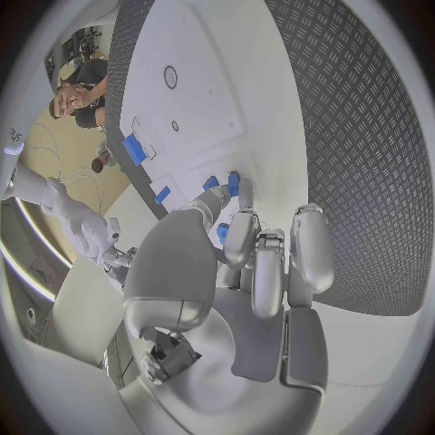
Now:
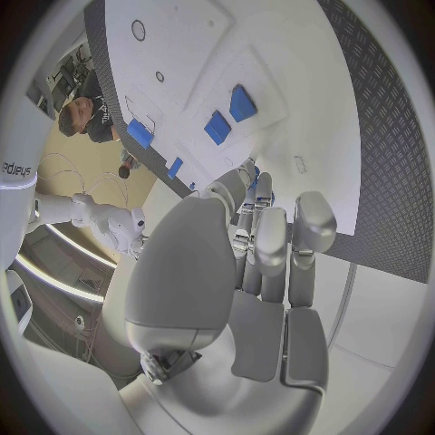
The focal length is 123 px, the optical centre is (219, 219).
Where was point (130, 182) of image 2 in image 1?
[101, 179]
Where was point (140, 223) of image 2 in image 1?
[115, 235]
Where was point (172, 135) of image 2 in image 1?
[167, 168]
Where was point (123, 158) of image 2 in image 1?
[100, 151]
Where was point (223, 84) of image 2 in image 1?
[226, 164]
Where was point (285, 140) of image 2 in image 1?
[259, 211]
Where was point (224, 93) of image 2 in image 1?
[224, 169]
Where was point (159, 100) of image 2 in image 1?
[167, 139]
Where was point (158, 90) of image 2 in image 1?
[169, 132]
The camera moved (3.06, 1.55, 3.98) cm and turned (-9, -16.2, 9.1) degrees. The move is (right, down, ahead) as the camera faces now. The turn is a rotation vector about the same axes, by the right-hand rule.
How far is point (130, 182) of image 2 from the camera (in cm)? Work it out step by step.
Same point in image 1: (101, 179)
Lens distortion: too large to triangulate
Estimated depth ≈ 209.4 cm
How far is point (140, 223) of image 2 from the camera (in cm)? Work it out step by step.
Same point in image 1: (115, 235)
Lens distortion: too large to triangulate
Estimated depth ≈ 30.2 cm
